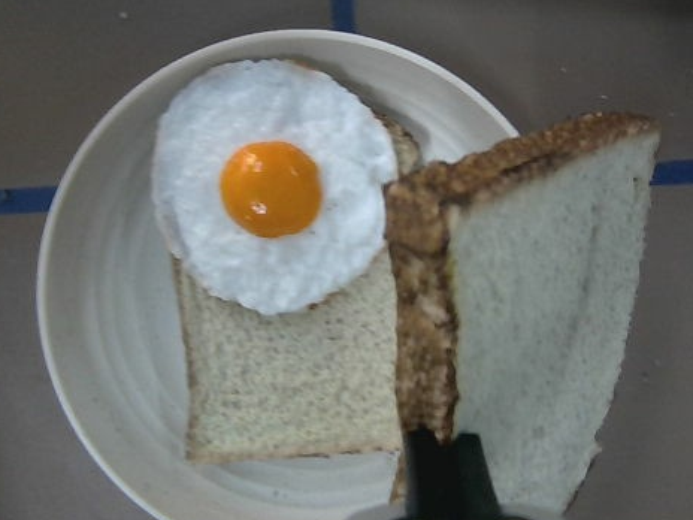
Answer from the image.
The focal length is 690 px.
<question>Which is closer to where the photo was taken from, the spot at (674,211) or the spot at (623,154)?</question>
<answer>the spot at (623,154)</answer>
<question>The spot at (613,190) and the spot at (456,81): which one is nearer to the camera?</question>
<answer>the spot at (613,190)</answer>
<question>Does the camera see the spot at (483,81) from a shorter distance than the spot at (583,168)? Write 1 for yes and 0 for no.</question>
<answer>0</answer>
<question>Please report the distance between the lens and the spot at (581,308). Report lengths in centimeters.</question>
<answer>18.6 cm</answer>
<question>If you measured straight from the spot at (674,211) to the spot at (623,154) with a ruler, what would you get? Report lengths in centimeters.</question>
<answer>10.8 cm</answer>
